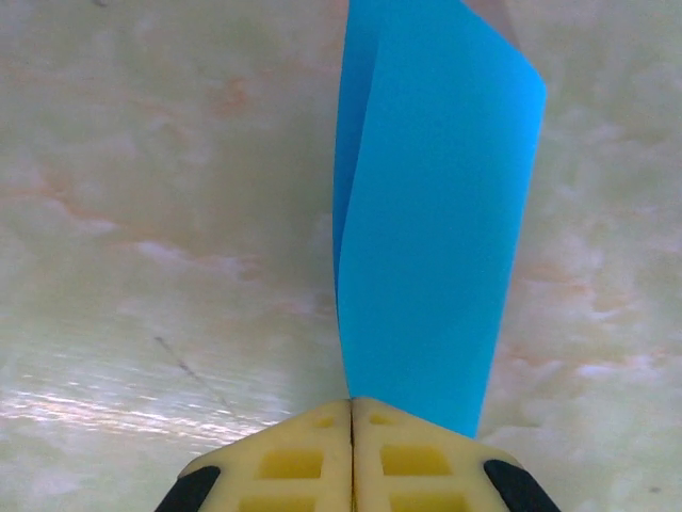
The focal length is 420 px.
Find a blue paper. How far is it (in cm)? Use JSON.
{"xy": [441, 100], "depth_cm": 14.7}
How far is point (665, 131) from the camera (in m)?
0.166
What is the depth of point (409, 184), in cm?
14.9
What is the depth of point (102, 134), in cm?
13.4
